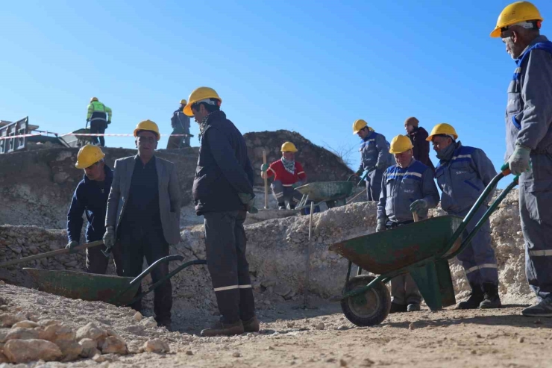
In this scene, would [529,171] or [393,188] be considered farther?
[393,188]

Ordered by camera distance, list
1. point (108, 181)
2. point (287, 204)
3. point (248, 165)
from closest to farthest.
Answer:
1. point (248, 165)
2. point (108, 181)
3. point (287, 204)

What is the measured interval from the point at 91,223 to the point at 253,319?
240 centimetres

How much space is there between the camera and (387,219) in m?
6.00

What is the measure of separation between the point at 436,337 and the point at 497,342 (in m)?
0.36

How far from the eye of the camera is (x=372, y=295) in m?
4.48

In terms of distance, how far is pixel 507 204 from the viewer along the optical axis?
729 centimetres

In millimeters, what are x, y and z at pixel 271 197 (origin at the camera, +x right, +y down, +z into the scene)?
(-131, 363, 16797)

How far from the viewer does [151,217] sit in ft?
19.2

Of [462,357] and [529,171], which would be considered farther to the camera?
[529,171]

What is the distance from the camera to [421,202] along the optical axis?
5141 millimetres

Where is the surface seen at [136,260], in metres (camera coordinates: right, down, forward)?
(-1.32, 0.73, 5.90)

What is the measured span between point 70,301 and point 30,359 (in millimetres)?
1634

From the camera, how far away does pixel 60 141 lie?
17.8m

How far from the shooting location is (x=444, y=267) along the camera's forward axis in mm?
4375

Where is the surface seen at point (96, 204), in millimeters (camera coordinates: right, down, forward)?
(-1856, 216, 6430)

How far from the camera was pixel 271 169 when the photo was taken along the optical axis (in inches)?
435

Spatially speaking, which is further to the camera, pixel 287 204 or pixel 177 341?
pixel 287 204

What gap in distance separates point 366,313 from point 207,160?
170cm

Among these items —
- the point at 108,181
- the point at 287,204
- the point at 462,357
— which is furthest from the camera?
the point at 287,204

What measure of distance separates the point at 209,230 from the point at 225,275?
14.6 inches

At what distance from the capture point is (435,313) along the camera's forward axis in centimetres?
504

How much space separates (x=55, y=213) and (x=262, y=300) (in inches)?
362
